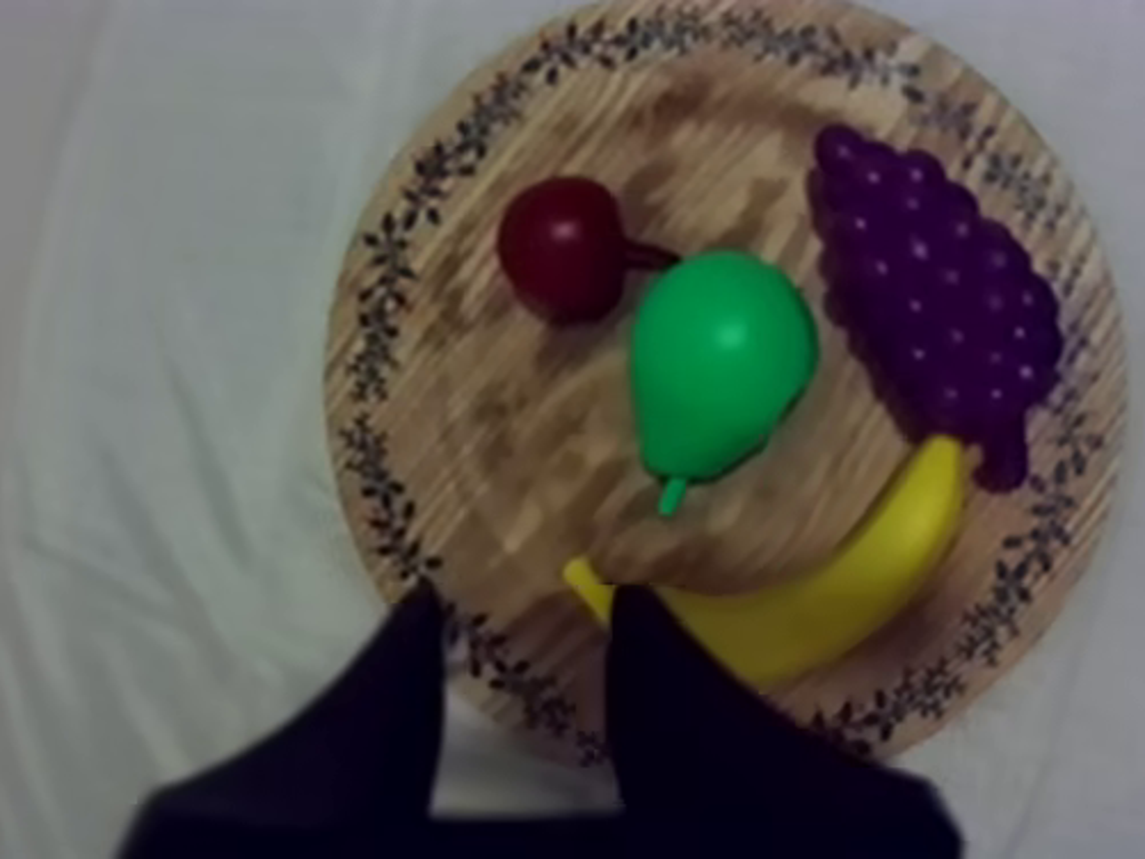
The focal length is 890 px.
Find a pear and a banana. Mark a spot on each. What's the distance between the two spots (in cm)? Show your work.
Pear: at (723, 332), depth: about 27.6 cm
Banana: at (778, 631), depth: about 29.3 cm
Offset in the image plane: about 10.5 cm
Depth offset = 29.3 - 27.6 = 1.7 cm
Distance = sqrt(offset in the image plane^2 + depth offset^2) = sqrt(10.5^2 + 1.7^2) = 10.6 cm
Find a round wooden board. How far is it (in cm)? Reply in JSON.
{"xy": [666, 99], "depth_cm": 34.0}
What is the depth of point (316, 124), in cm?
40.5
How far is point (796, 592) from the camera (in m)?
0.296
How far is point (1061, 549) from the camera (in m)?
0.279
